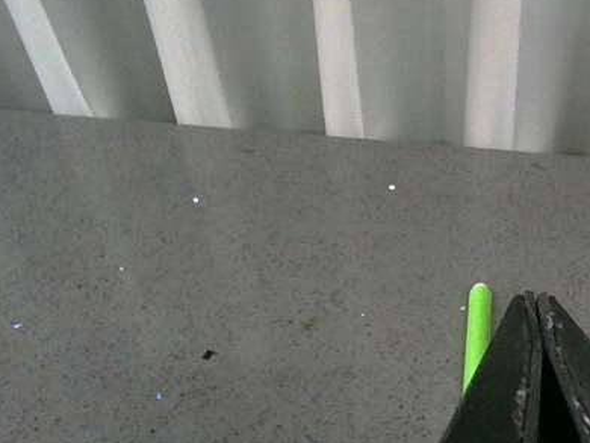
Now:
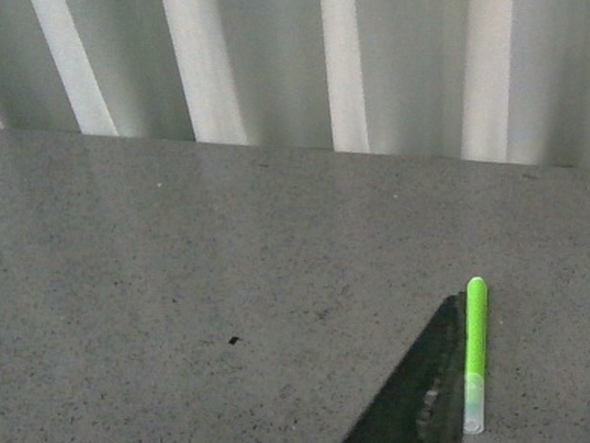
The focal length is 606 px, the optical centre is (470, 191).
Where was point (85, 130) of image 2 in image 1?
[56, 110]
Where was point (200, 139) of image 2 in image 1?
[180, 121]
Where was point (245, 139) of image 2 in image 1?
[229, 122]
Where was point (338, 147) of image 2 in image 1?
[330, 131]
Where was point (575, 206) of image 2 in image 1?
[587, 200]
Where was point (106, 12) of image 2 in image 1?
out of view
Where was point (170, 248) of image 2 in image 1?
[142, 246]
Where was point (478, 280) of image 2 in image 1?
[482, 286]
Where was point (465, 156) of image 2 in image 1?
[467, 143]
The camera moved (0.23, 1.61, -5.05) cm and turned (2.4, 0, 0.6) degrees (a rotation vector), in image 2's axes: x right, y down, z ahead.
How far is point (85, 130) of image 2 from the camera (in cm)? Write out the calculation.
Match in image 1: (56, 110)
Lens distortion: small
With the camera's turn undone = (56, 110) rotated by (-2.4, 0, -0.6) degrees = (57, 140)
Parallax in x = 57 − 85 = -28 px
Pixels from centre = 57 − 470 = -413 px
Depth = (focal length × move right − pixels from centre × move ahead) ÷ parallax = (606 × 0.23 − (-413) × (-5.05)) ÷ (-28) = (139.38 − 2085.65) ÷ (-28) = -1946.27 ÷ (-28) = 69.5 cm
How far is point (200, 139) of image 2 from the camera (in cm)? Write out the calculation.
Match in image 1: (180, 121)
Lens distortion: small
With the camera's turn undone = (180, 121) rotated by (-2.4, 0, -0.6) degrees = (181, 150)
Parallax in x = 181 − 200 = -19 px
Pixels from centre = 181 − 470 = -289 px
Depth = (focal length × move right − pixels from centre × move ahead) ÷ parallax = (606 × 0.23 − (-289) × (-5.05)) ÷ (-19) = (139.38 − 1459.45) ÷ (-19) = -1320.07 ÷ (-19) = 69.5 cm
